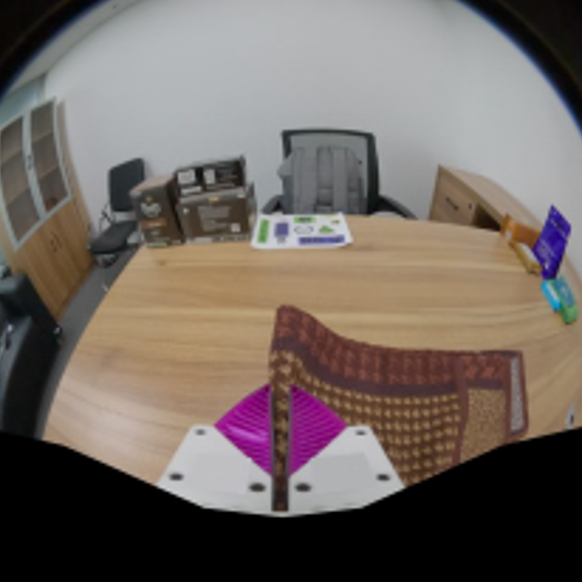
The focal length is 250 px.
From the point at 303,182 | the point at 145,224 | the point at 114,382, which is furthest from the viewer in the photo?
the point at 303,182

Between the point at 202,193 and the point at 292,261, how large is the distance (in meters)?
0.211

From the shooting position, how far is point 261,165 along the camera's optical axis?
1440mm

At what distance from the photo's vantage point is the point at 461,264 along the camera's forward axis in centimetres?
41.1

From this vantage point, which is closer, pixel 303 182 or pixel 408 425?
pixel 408 425

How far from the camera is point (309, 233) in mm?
494

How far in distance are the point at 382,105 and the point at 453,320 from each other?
1489mm

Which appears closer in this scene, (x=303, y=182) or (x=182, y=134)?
(x=303, y=182)

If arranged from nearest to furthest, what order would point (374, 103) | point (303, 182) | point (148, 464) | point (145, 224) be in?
point (148, 464) < point (145, 224) < point (303, 182) < point (374, 103)

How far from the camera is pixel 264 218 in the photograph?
0.545 metres

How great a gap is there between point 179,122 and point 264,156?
0.631 meters

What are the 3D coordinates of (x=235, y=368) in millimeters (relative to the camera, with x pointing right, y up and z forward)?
(-65, -93, 281)

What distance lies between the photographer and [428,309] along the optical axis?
1.096ft

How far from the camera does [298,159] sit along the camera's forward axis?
33.45 inches

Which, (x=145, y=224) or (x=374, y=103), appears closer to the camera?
(x=145, y=224)

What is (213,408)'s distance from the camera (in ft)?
0.799

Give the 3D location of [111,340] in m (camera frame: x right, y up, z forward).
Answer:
(-0.283, -0.078, 0.309)

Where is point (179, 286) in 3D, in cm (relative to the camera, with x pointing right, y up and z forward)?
(-19.0, 0.8, 39.3)

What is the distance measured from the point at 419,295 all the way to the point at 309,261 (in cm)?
19.5

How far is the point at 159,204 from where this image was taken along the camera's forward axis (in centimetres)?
41.4

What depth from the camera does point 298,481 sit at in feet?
0.214

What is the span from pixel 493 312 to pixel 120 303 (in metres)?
0.660

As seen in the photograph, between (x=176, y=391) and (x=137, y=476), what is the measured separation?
127 millimetres
